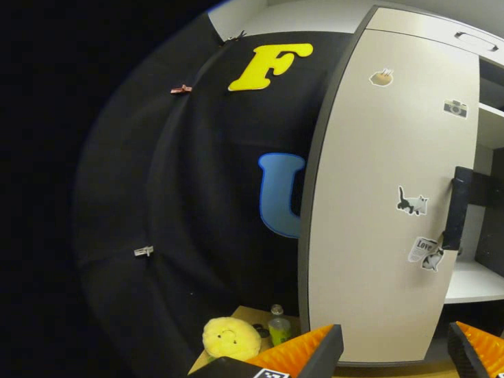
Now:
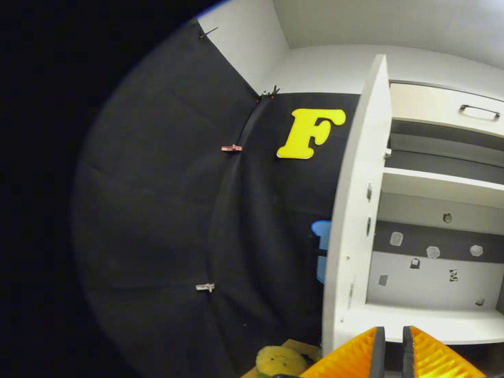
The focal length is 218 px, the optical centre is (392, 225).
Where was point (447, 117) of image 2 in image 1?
[442, 40]
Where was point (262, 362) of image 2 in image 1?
[209, 341]
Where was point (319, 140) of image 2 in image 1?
[278, 70]
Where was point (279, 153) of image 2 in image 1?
[231, 87]
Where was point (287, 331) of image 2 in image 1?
[235, 295]
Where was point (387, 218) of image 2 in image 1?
hidden
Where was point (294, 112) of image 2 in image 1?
[256, 49]
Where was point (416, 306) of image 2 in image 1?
hidden
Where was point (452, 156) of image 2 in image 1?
hidden
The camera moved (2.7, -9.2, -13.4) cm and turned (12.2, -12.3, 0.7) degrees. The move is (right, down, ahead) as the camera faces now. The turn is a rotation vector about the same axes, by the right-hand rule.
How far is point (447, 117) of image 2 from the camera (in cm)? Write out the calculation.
In image 1: (442, 40)
Lens distortion: too large to triangulate
Depth ~ 49.3 cm
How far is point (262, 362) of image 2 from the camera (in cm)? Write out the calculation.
In image 1: (209, 341)
Lens distortion: too large to triangulate
Depth ~ 50.3 cm
